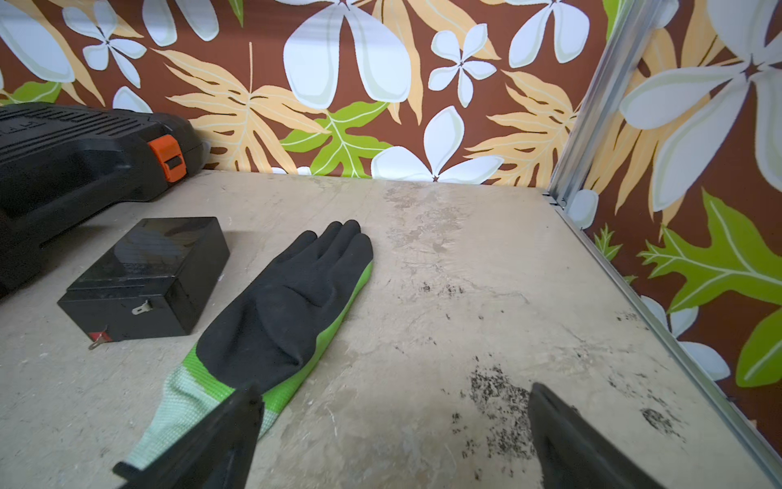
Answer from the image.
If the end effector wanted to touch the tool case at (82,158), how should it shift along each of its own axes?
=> left by 35.3 centimeters, up by 2.9 centimeters, forward by 25.5 centimeters
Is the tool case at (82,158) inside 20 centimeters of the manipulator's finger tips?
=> no
